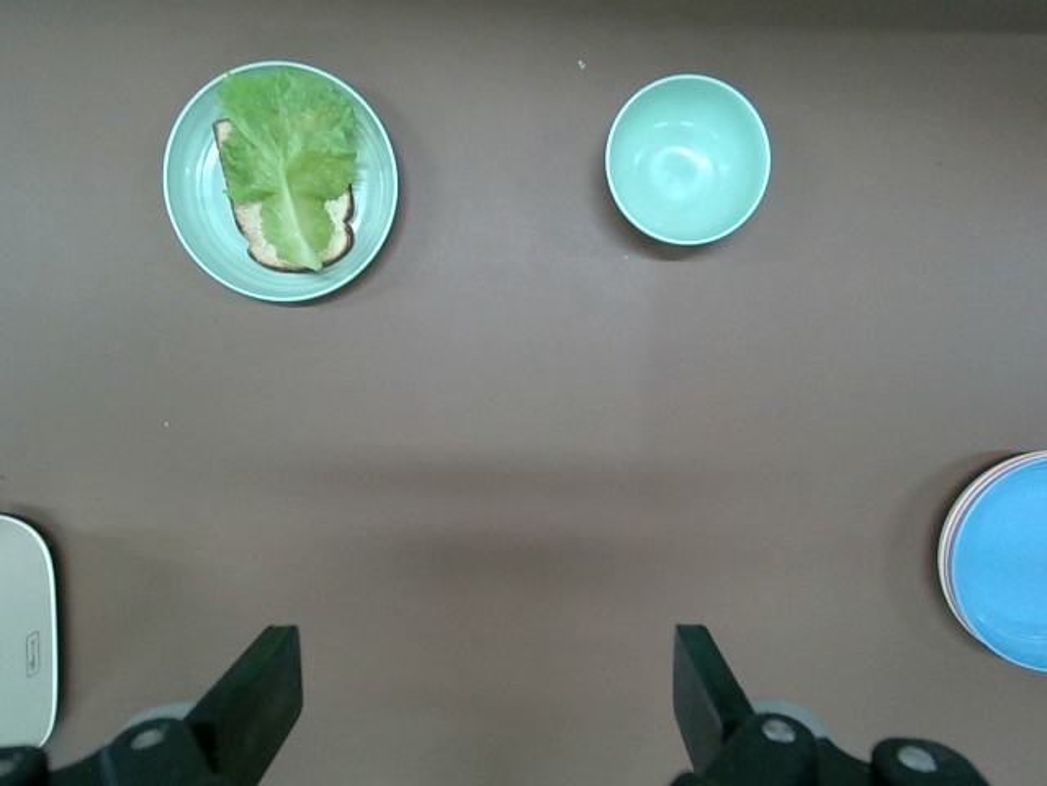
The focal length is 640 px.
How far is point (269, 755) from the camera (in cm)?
13.5
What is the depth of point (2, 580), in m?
0.570
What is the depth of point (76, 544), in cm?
59.3
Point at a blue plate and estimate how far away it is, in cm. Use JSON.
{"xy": [1006, 557], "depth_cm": 59.1}
